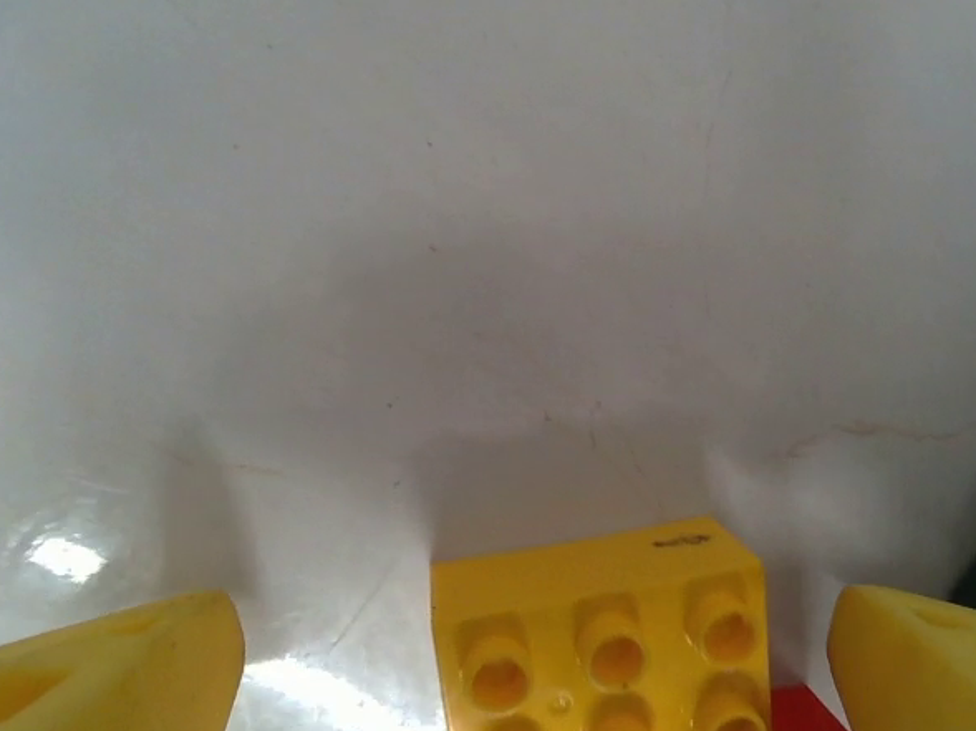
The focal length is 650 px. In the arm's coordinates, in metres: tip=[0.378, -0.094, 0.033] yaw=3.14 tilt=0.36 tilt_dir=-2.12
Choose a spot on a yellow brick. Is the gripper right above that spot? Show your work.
Yellow brick: pixel (608, 658)
Spot straight below the gripper: (533, 622)
Error right in the image ~ 0.010 m
Error up in the image ~ -0.004 m
Image right, in the arm's axes = (cos(yaw), sin(yaw)) = (cos(3.14), sin(3.14)) = (-1.000, 0.002)
Image up, in the arm's axes = (-sin(yaw), cos(yaw)) = (-0.002, -1.000)
Move = error right * image right + error up * image up = 0.010 * (-1.000, 0.002) + (-0.004) * (-0.002, -1.000) = (-0.010, 0.004) m
Goal = tip + move = (0.378, -0.094) + (-0.010, 0.004) = (0.368, -0.090) m
Distance to move = sqrt((-0.010)**2 + 0.004**2) = 0.011 m
Lined up (within 0.02 m)? 0.011 < 0.02, so yes
